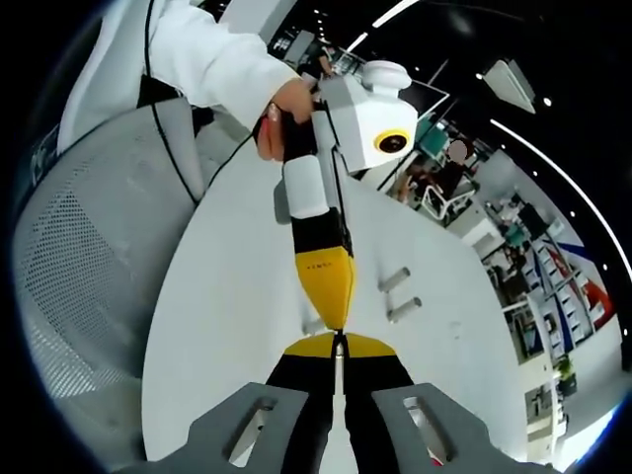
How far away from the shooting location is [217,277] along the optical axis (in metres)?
0.236

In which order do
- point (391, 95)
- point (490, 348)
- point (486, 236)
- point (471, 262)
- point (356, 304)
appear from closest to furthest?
point (391, 95) < point (356, 304) < point (490, 348) < point (471, 262) < point (486, 236)

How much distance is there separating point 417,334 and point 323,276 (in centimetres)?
33.9

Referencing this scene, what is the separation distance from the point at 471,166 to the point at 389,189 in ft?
13.879

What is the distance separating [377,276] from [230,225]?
28.0cm

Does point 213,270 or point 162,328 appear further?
point 213,270

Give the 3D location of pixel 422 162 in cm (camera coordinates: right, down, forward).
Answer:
(102.0, -86.2, 201.4)

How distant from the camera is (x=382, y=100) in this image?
0.113 metres

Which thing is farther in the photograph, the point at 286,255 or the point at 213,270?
the point at 286,255

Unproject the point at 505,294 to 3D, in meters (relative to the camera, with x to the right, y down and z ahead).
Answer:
(3.662, 1.113, 3.088)

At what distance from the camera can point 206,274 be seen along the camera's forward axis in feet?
0.757

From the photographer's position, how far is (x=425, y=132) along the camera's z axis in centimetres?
154.1

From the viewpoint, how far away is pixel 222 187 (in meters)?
0.333

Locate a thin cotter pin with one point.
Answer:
(338, 356)

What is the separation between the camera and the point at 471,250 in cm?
90.5

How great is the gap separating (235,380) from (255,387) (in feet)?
0.557

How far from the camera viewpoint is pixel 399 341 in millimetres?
319

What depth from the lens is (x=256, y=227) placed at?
0.318 m
